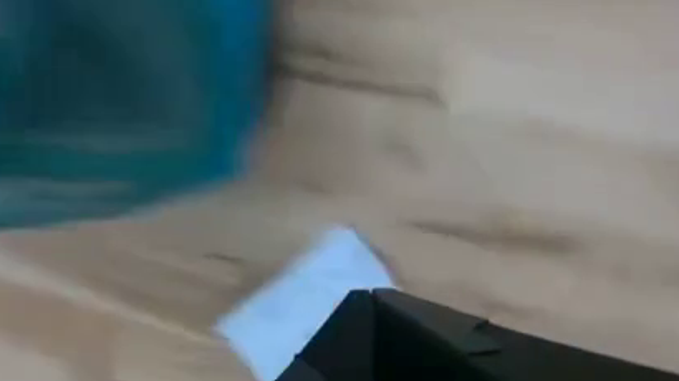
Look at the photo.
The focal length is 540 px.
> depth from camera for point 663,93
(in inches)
11.5 in
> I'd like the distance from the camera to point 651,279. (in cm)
29.0 cm
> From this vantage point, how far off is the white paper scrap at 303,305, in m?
0.335 m
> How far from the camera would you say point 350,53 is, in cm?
33.1 cm
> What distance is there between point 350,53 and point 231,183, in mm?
111 mm
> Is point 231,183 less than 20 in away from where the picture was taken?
yep
